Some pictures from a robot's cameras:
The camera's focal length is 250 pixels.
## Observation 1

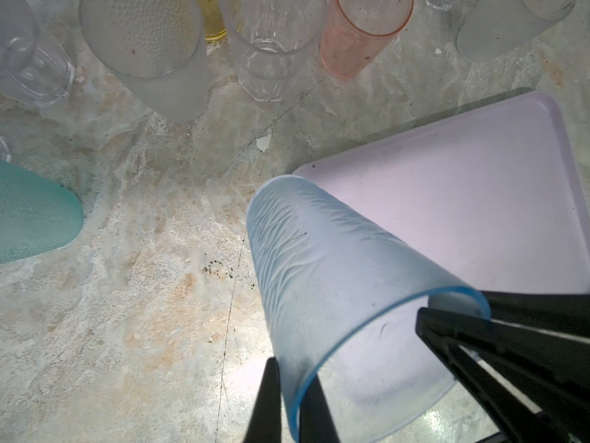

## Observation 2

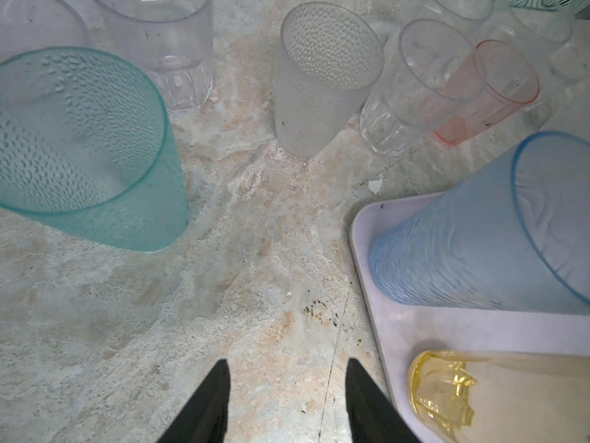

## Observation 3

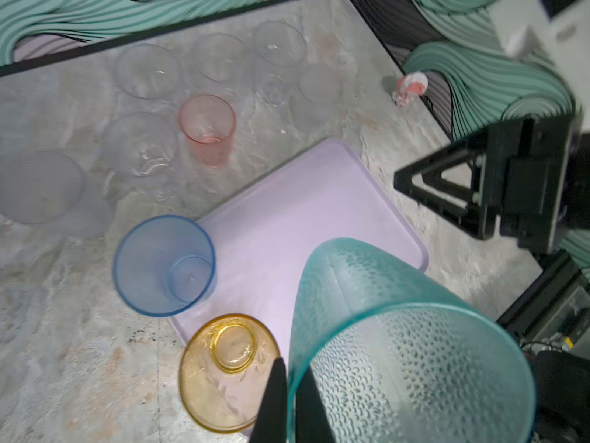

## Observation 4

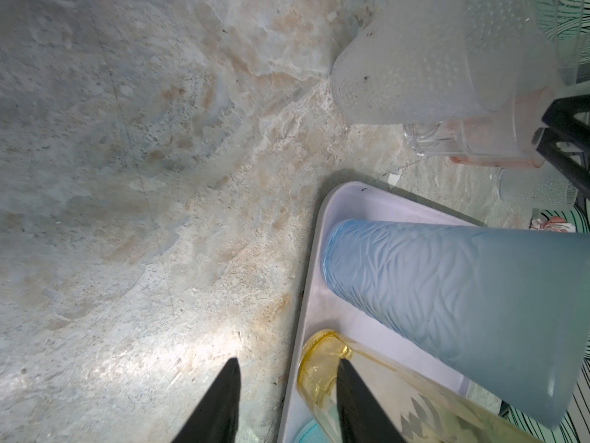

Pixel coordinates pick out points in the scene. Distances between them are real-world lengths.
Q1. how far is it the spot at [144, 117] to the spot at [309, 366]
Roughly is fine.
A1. 0.20 m

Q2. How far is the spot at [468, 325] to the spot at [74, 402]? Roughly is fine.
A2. 0.20 m

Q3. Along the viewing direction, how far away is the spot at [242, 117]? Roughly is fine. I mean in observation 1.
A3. 0.27 m

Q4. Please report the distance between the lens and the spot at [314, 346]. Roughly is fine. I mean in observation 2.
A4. 0.21 m

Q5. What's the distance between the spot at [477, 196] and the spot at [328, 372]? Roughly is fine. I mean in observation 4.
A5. 0.34 m

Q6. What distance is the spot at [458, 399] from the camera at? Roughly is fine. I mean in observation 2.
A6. 0.22 m

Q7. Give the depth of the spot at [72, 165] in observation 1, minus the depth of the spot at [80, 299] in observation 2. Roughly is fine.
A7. 0.06 m

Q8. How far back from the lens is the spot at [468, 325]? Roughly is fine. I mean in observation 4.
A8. 0.11 m

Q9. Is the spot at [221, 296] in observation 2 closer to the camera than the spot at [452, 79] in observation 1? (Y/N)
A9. Y

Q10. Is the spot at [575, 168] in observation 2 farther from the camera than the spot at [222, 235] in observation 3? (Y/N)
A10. N

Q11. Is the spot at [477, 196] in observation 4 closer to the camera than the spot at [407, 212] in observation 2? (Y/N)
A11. N

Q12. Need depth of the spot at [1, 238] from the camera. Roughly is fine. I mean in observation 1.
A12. 0.15 m

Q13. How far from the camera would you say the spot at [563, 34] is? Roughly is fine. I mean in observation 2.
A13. 0.28 m

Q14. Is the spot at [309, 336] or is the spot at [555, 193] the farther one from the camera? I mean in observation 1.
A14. the spot at [555, 193]

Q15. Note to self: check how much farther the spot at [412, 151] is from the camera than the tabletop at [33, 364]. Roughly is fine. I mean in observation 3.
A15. 0.22 m

